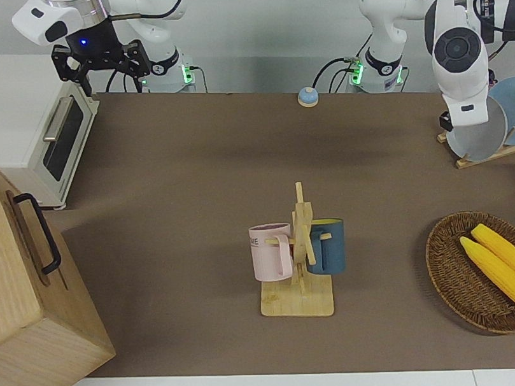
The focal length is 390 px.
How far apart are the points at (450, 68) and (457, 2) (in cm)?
12.7
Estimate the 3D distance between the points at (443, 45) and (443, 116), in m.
0.25
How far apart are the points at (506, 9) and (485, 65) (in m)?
0.09
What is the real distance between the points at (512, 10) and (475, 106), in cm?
17.8
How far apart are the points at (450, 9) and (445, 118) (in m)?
0.26
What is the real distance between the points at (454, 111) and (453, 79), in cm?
12.0
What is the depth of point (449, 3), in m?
0.68
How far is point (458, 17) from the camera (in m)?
0.65
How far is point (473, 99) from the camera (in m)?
0.74
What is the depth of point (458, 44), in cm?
63.0
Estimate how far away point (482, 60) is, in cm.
63.6
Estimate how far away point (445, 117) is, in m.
0.86
